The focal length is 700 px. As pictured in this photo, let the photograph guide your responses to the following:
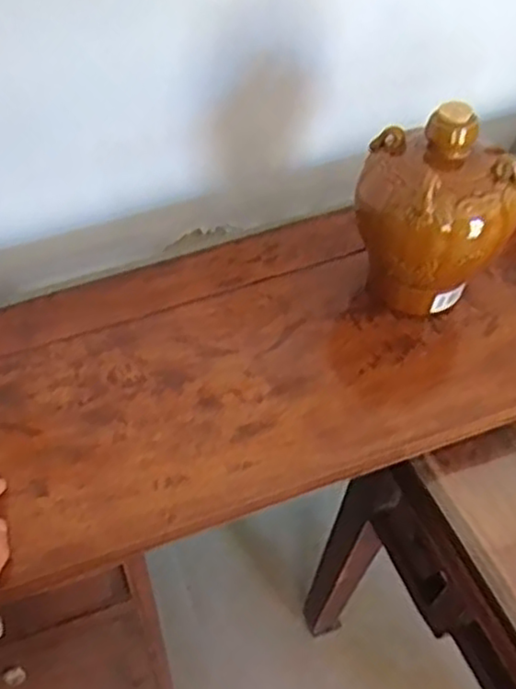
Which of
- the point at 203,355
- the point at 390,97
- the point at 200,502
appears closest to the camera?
the point at 200,502

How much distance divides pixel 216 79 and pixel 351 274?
28.3cm

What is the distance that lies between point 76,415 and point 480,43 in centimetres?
69.9

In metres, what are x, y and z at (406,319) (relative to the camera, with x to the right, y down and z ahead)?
(0.151, -0.027, 0.764)

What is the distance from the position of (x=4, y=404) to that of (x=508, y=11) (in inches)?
30.48

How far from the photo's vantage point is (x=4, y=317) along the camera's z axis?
73.0 centimetres

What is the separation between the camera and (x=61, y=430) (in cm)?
65.0

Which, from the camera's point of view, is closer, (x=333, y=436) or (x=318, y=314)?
(x=333, y=436)

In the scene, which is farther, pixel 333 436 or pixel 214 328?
pixel 214 328

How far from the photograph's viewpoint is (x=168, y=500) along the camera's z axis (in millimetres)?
617

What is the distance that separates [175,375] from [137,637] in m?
0.369

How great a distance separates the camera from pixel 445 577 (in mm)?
800

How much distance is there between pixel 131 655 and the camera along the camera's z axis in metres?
0.910

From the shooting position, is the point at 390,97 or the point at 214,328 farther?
the point at 390,97

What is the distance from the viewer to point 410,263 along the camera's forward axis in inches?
26.80

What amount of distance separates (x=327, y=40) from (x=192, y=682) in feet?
3.768

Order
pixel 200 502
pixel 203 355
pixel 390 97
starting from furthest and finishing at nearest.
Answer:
pixel 390 97 > pixel 203 355 > pixel 200 502

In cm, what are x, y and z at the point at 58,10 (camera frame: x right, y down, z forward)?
(-22.1, -36.9, 73.8)

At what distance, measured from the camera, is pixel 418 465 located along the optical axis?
727 millimetres

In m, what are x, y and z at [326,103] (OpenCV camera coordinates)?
(0.083, -0.308, 0.902)

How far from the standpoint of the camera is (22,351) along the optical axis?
2.331ft

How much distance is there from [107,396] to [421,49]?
0.595 m

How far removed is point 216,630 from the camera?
1.409 metres
